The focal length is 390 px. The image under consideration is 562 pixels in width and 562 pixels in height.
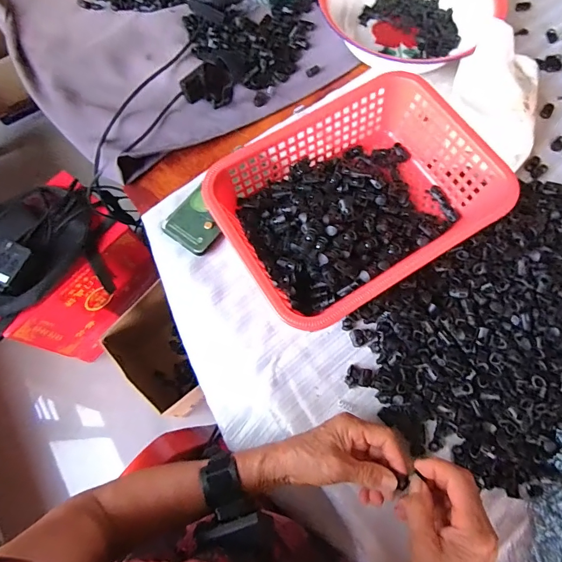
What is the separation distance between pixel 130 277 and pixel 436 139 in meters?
0.665

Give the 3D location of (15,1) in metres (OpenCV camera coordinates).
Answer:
(-0.430, -0.453, 0.630)

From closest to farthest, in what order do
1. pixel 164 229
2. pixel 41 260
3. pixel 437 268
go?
pixel 437 268, pixel 164 229, pixel 41 260

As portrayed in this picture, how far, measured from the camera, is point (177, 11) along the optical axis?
2.019 feet

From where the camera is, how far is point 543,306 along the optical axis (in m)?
0.405

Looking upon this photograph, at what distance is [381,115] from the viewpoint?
0.506m

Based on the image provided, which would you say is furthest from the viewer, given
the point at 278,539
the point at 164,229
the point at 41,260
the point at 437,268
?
the point at 41,260

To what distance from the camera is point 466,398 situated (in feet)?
1.334

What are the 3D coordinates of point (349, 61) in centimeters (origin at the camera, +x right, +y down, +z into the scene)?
(10.3, -32.9, 58.3)

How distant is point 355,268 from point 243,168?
0.172 metres

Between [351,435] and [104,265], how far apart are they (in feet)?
1.894

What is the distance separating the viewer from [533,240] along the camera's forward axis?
1.431 ft

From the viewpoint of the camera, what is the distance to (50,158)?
1.187m

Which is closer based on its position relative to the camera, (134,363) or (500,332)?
(500,332)

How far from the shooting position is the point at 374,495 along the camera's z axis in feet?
1.192

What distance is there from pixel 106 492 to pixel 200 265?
0.258m

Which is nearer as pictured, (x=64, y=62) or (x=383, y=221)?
(x=383, y=221)

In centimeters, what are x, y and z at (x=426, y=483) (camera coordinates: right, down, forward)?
(12.9, 18.0, 34.7)

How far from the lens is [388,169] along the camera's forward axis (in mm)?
502

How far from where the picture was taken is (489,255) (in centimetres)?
43.5

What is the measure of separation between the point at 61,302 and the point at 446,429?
675 millimetres

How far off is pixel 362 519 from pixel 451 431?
128 millimetres

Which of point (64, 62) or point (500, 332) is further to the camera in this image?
point (64, 62)
